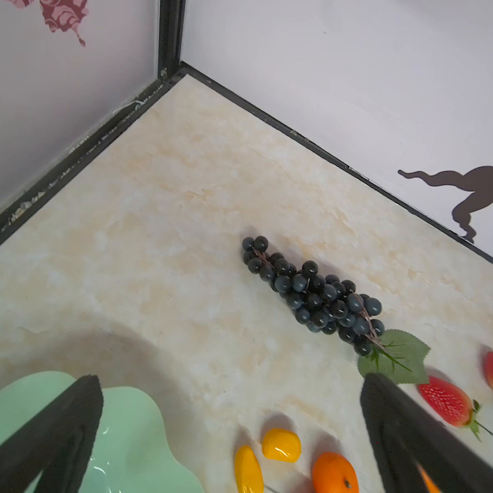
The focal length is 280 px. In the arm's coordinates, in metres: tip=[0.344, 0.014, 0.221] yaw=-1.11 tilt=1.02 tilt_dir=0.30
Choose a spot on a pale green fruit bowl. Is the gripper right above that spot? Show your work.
Pale green fruit bowl: at (132, 464)
Where the gripper would land: (173, 402)
Offset right in the image ≈ -0.031 m
Offset up in the image ≈ -0.043 m
Image right, in the arm's axes = (cos(yaw), sin(yaw)) = (cos(-1.11), sin(-1.11)) = (0.445, -0.896)
Image up, in the arm's axes = (-sin(yaw), cos(yaw)) = (0.896, 0.445)
Move = offset right × image right + offset up × image up = -0.031 × (0.445, -0.896) + (-0.043) × (0.896, 0.445) = (-0.052, 0.009) m
New position = tip + move = (0.344, 0.014) + (-0.052, 0.009) = (0.292, 0.023) m
Distance to move = √((-0.052)² + 0.009²) = 0.053 m
Lined up (within 0.02 m)? 0.053 ≥ 0.02, so no
